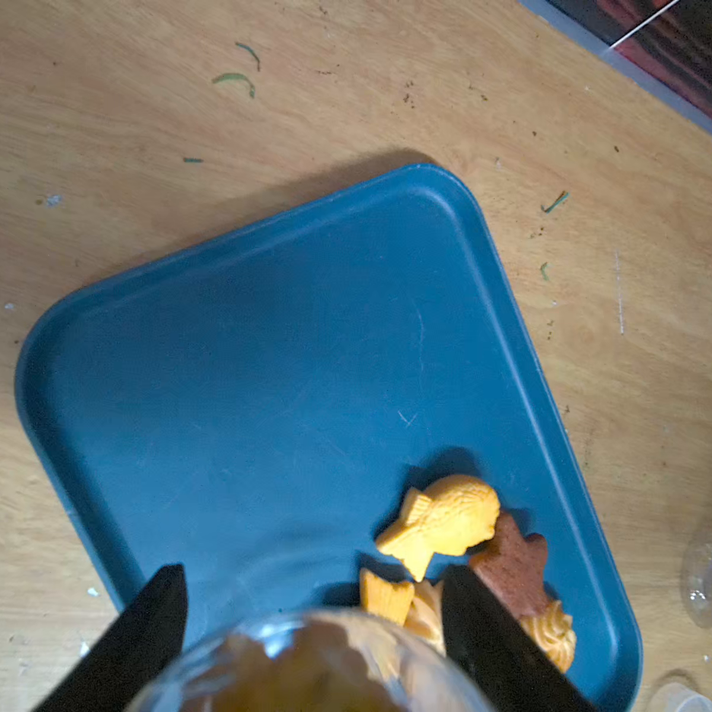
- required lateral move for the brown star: Right
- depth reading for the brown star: 195 mm
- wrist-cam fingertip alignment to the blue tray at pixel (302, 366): Left: 2 mm, then up: 3 mm
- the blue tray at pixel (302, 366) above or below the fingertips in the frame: Above
